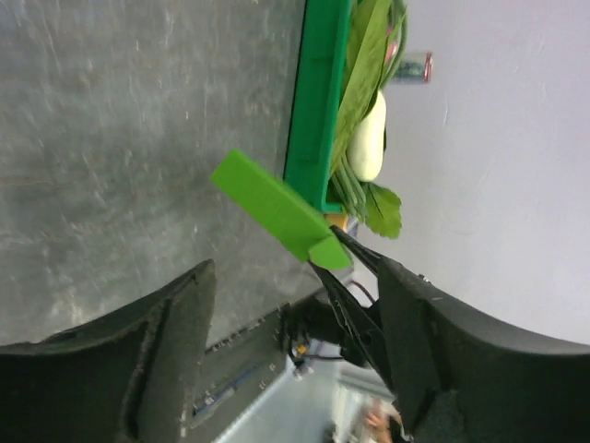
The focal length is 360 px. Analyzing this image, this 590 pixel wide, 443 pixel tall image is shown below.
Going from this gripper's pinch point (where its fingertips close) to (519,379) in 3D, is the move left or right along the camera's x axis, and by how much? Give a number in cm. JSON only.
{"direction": "right", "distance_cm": 3.4}

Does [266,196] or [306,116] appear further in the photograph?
[306,116]

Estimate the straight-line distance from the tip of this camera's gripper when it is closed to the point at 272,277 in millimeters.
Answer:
334

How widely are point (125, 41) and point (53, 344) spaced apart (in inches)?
8.73

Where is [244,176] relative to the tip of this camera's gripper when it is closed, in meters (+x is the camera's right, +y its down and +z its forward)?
(-0.033, -0.048, 0.081)

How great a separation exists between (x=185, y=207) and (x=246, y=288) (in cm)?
15.2

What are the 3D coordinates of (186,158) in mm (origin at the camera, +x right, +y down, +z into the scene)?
(-93, -52, 294)

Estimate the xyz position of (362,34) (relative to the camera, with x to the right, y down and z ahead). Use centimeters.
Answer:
(7.2, -21.7, 41.5)

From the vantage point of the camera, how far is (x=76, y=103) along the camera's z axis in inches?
8.03

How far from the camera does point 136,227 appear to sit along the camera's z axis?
25.8 cm

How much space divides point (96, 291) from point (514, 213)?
2.549 ft

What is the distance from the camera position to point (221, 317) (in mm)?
379

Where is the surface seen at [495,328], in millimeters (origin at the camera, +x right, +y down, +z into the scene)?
(43, 24, 80)

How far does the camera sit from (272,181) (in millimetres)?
230

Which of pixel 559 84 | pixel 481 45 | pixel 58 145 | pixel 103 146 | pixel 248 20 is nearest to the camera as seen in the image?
pixel 58 145

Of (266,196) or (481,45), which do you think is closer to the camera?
(266,196)

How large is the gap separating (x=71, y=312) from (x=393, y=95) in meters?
0.775

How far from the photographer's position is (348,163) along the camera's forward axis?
516 mm

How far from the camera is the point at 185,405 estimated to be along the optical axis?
10.5cm

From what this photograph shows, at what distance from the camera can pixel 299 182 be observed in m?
0.449

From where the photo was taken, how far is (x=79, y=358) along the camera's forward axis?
0.055 meters

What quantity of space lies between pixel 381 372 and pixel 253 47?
0.314 meters

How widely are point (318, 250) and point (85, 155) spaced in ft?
0.493

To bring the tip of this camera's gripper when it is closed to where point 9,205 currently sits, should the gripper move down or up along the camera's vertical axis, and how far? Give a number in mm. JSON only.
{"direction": "up", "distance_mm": 28}

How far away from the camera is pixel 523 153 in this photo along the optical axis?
0.737 meters

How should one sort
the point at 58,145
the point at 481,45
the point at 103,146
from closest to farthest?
the point at 58,145 < the point at 103,146 < the point at 481,45

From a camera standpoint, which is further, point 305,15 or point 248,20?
point 305,15
